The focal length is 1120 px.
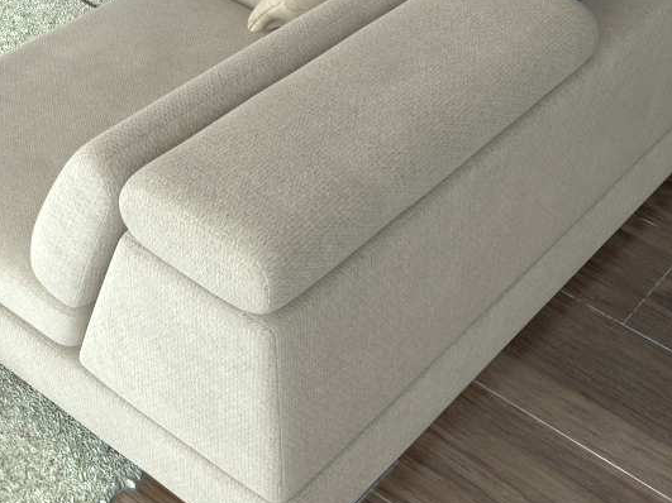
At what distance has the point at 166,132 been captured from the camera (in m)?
1.46

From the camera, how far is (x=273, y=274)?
130 centimetres

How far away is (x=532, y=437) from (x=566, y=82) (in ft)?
2.08

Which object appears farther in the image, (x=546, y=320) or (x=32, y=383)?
(x=546, y=320)

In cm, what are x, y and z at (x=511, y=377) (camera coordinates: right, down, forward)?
(32, 23, 205)

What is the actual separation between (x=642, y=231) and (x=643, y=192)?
10 centimetres

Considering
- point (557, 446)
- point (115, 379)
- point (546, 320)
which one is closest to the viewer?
point (115, 379)

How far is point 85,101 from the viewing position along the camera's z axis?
6.52 feet

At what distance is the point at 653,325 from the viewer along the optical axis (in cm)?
214

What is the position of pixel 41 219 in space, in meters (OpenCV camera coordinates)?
(-0.39, -0.04, 1.57)

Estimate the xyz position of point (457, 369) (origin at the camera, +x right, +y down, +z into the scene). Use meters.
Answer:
(0.20, 0.20, 1.87)

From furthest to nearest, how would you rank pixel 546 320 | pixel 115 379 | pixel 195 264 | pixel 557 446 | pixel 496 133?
pixel 546 320 → pixel 557 446 → pixel 115 379 → pixel 496 133 → pixel 195 264

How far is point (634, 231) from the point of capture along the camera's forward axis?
7.64 feet

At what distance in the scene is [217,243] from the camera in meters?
1.32

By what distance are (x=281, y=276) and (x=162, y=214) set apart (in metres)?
0.17

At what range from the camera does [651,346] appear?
2.10 m

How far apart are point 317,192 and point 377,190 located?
0.08m

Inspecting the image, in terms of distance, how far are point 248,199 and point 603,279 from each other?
1097 mm

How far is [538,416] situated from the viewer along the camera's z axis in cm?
198

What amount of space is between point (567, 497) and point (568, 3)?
0.81 metres

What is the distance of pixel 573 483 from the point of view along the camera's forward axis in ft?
6.16

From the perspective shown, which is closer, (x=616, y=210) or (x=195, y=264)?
(x=195, y=264)

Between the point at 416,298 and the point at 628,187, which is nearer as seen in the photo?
the point at 416,298
